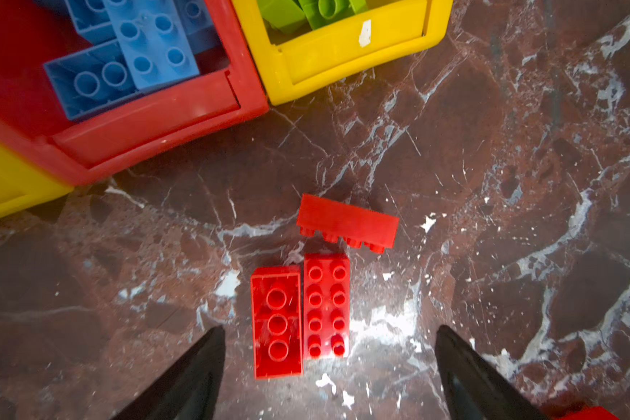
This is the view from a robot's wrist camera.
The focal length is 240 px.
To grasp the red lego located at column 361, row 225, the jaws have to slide right.
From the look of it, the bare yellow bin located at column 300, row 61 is 13.6 cm from the camera.
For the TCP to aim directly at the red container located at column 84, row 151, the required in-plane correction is 13.0 cm left and 5.2 cm up.
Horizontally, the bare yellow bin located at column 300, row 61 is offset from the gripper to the left.
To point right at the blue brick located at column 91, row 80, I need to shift 13.9 cm left and 8.3 cm up.
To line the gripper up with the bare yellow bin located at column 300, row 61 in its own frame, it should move 1.6 cm left and 9.2 cm up.
